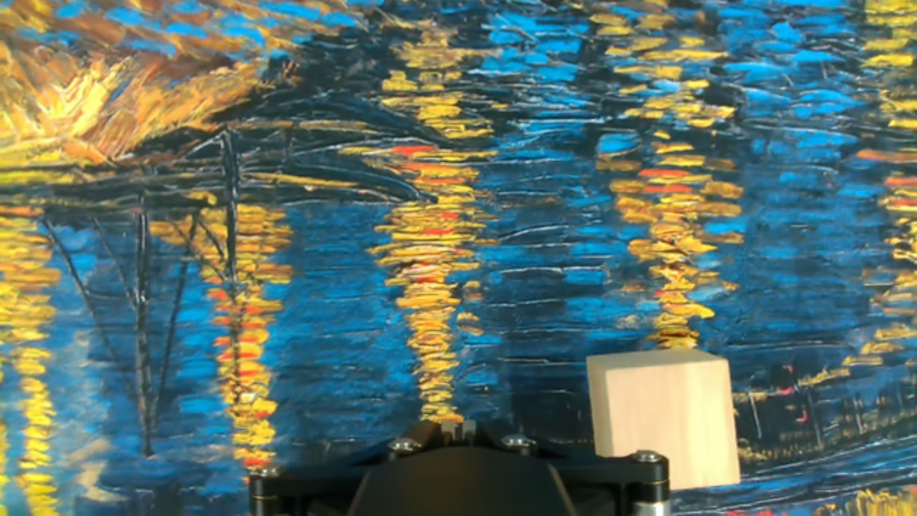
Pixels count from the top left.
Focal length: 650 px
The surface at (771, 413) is 0 cm above the work surface.
